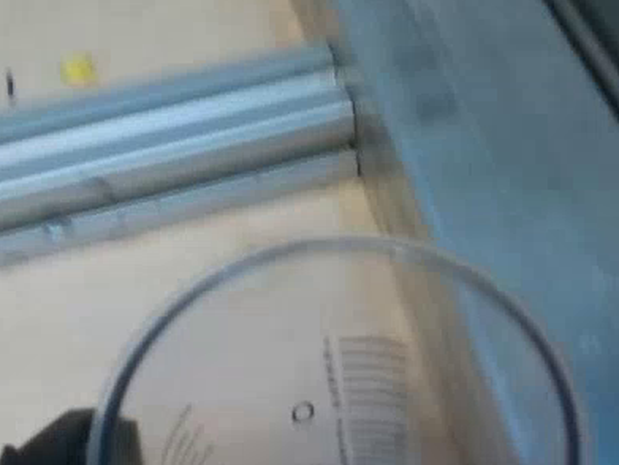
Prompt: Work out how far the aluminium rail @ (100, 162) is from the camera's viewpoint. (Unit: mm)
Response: 247 mm

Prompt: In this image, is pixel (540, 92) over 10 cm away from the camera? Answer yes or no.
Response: yes

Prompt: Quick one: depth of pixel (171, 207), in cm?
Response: 26.3 cm

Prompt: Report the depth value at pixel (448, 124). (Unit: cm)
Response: 21.5 cm

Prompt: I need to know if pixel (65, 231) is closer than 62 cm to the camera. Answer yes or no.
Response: yes

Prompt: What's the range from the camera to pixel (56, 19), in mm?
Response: 329 mm

